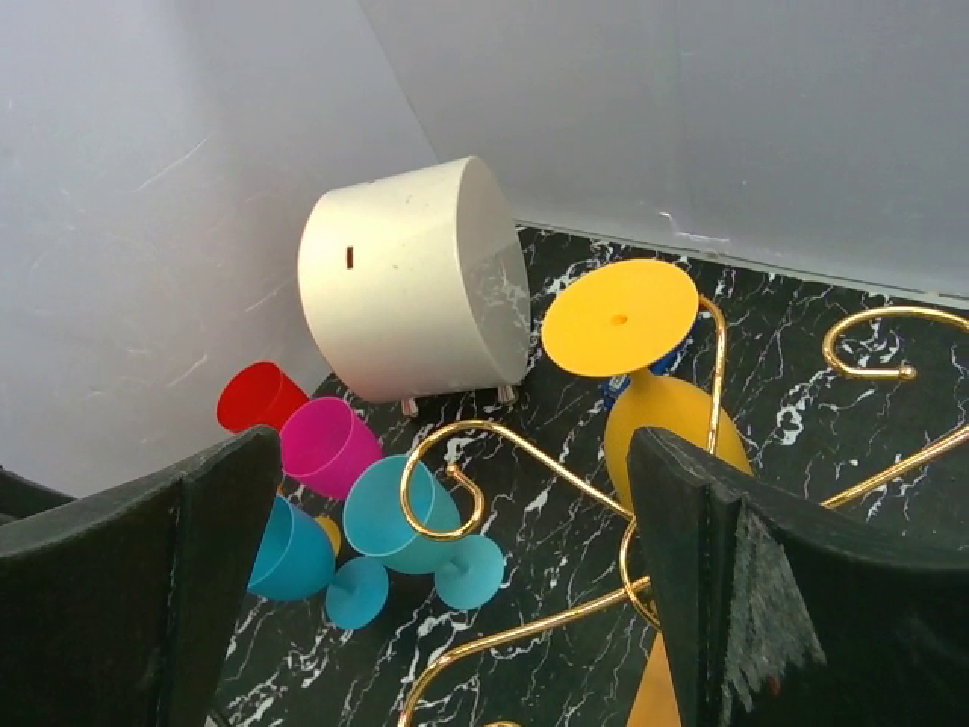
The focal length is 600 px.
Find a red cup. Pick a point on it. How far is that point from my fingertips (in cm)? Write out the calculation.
Where the fingertips would meet: at (453, 436), depth: about 14.9 cm
Red cup: at (258, 397), depth: about 64.9 cm
Ahead = object depth - fingertip depth = 64.9 - 14.9 = 50.0 cm
Right of the fingertips: about -24.0 cm
Down from the fingertips: about 1.4 cm
Distance = sqrt(ahead^2 + right^2 + down^2) = sqrt(50.0^2 + (-24.0)^2 + 1.4^2) = 55.5 cm
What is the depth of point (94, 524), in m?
0.08
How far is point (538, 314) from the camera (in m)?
0.76
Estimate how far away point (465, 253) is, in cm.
53.7
